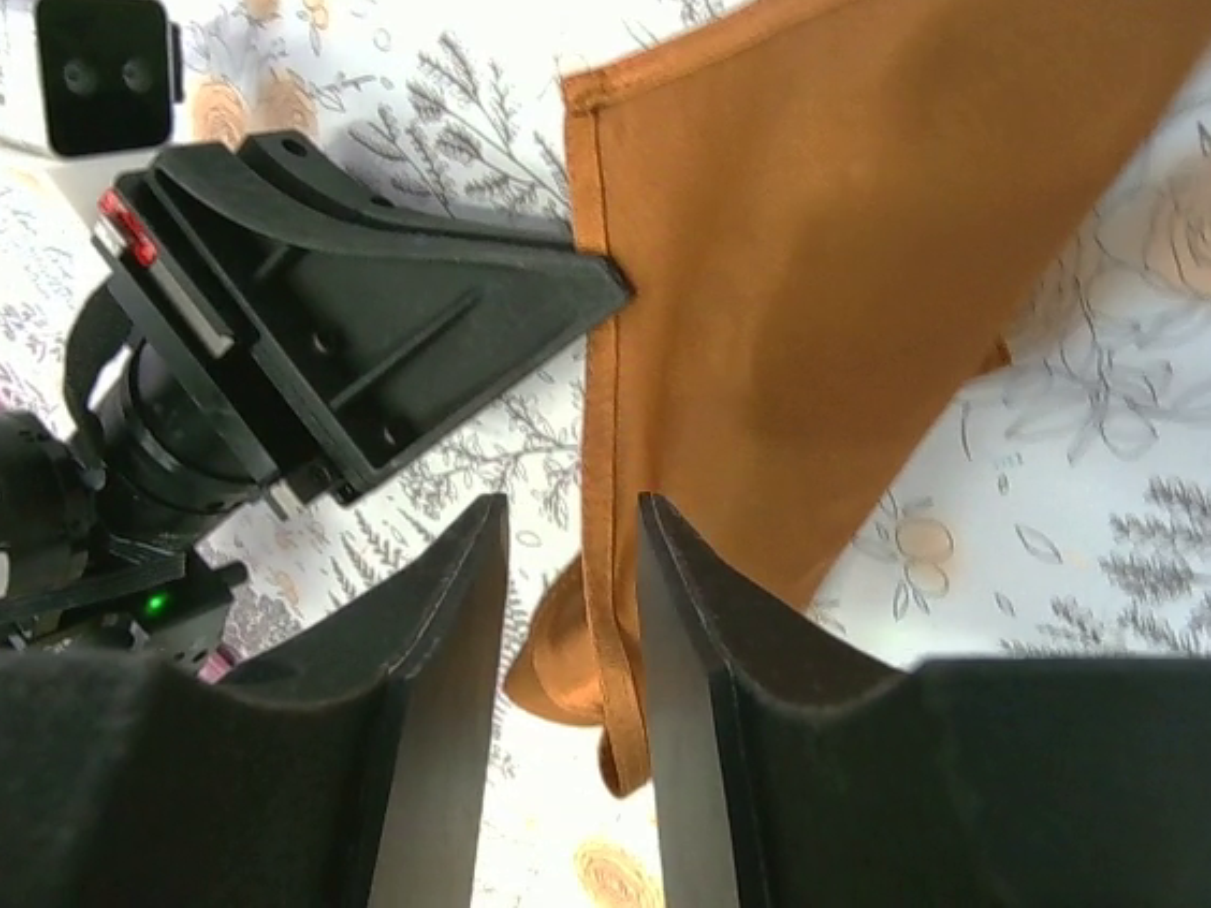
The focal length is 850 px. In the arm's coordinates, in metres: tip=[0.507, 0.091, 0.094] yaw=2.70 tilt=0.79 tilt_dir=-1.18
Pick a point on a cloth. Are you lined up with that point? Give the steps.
Cloth: at (924, 108)
Spot straight below the gripper: (723, 413)
Error right in the image ≈ 0.035 m
Error up in the image ≈ 0.066 m
Image right, in the arm's axes = (cos(yaw), sin(yaw)) = (cos(2.70), sin(2.70)) = (-0.904, 0.427)
Image up, in the arm's axes = (-sin(yaw), cos(yaw)) = (-0.427, -0.904)
Move = error right * image right + error up * image up = 0.035 * (-0.904, 0.427) + 0.066 * (-0.427, -0.904) = (-0.060, -0.045) m
New position = tip + move = (0.507, 0.091) + (-0.060, -0.045) = (0.447, 0.046) m
Length of the move = sqrt((-0.060)^2 + (-0.045)^2) = 0.075 m
Lined up (within 0.02 m)? 0.075 >= 0.02, so no
